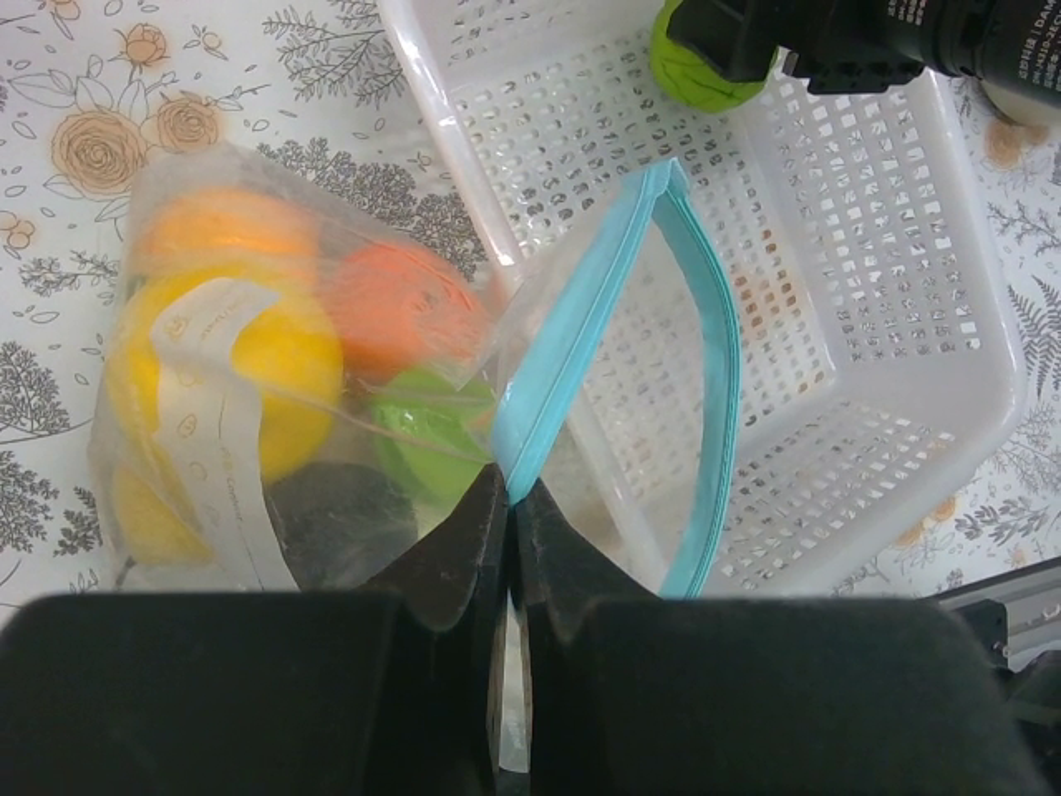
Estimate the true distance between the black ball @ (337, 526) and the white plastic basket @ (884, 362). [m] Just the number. 0.359
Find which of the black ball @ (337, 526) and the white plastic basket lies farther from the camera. white plastic basket
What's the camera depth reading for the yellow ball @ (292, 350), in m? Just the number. 0.229
